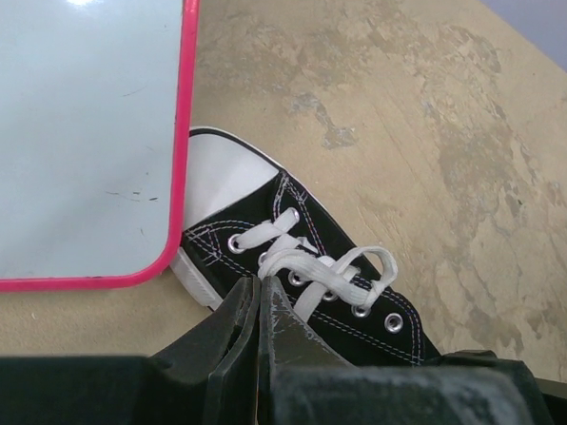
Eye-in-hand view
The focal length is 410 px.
Prompt: Estimate the true distance between the spot at column 117, row 184 and the spot at column 297, row 147.
Response: 154 mm

Prompt: Report the depth value at the spot at column 117, row 184.
Response: 161 mm

Prompt: Need depth of the spot at column 48, row 197 from the camera.
Response: 155 mm

Prompt: Camera distance of the spot at column 478, row 186?
Response: 345 mm

Prompt: Who is nearer to the camera, the spot at column 387, row 75 or the spot at column 239, row 199?
Response: The spot at column 239, row 199

Prompt: what is distance between the spot at column 478, row 186 and the spot at column 471, row 263
Response: 78 mm

Prompt: Need depth of the spot at column 297, row 147 from the camera.
Response: 291 mm

Prompt: camera to the spot at column 471, row 263 distance pls
Response: 301 mm

